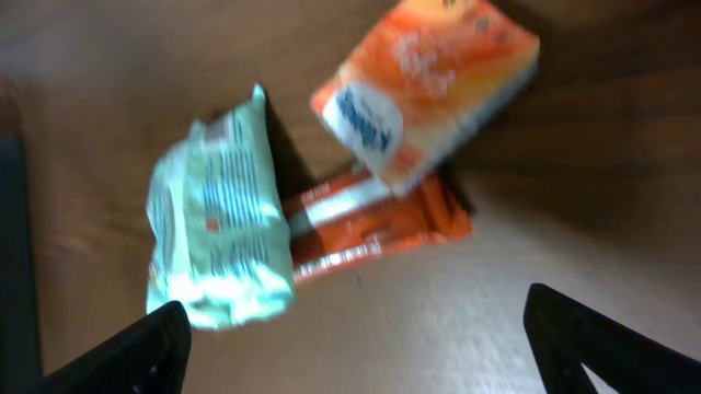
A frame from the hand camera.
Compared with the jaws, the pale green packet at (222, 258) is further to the left in the image.
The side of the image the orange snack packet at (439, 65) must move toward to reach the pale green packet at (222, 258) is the left.
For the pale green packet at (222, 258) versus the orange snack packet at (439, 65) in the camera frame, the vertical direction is down.
